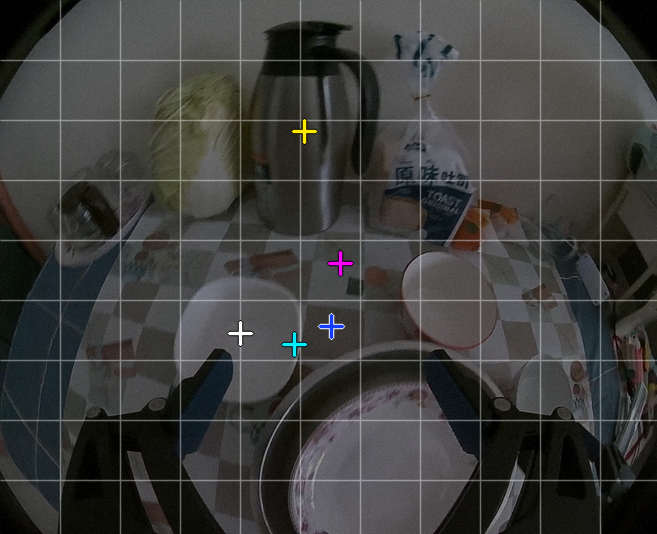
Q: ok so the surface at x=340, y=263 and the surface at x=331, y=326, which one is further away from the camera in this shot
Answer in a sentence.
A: The more distant is the surface at x=340, y=263.
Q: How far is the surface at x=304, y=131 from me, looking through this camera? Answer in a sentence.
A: Its depth is about 238 mm.
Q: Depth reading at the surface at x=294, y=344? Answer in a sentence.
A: I'd estimate 197 mm.
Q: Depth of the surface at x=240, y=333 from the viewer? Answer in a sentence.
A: The camera is 256 mm from the surface at x=240, y=333.
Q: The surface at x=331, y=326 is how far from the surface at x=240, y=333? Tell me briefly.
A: Just about 100 mm.
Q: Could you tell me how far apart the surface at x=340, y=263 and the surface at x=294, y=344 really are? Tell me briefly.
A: About 151 mm apart.
